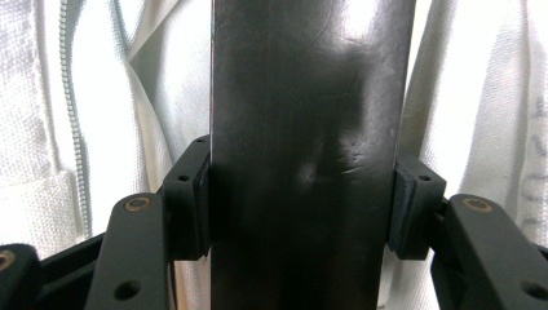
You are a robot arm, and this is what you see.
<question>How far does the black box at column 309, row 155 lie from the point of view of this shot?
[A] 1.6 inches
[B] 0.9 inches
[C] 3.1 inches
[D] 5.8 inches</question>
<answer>C</answer>
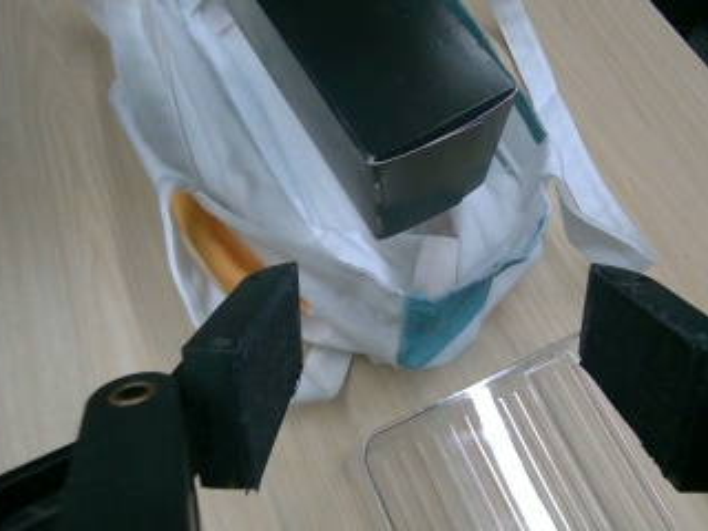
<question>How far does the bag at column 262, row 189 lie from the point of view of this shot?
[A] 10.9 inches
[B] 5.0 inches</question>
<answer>A</answer>
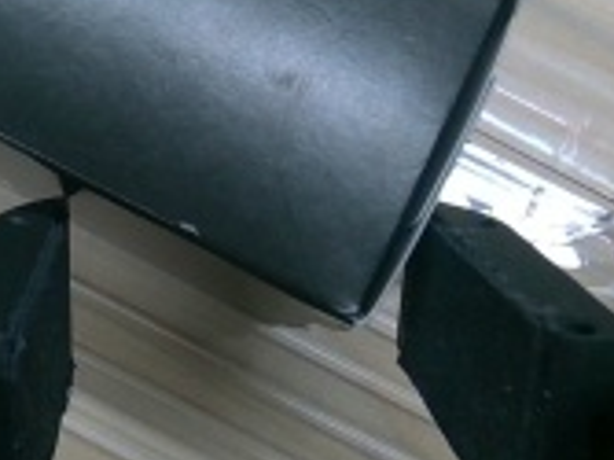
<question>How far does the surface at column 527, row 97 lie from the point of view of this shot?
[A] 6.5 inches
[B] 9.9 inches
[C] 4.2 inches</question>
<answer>A</answer>
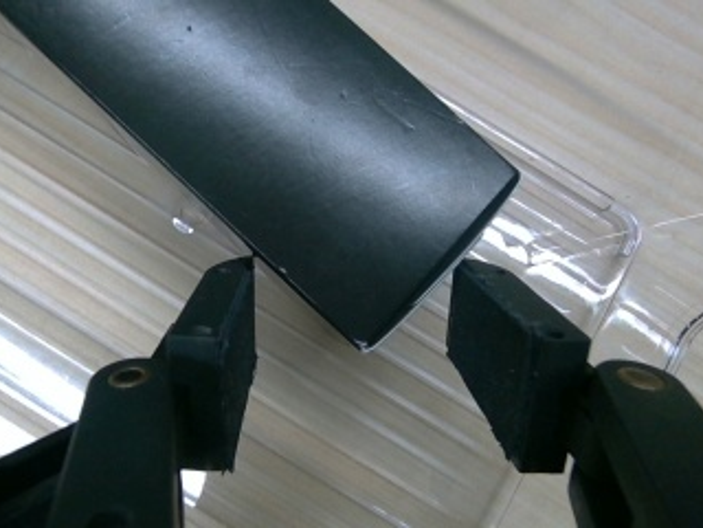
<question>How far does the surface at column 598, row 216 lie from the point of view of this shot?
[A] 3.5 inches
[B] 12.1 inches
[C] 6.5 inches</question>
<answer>C</answer>
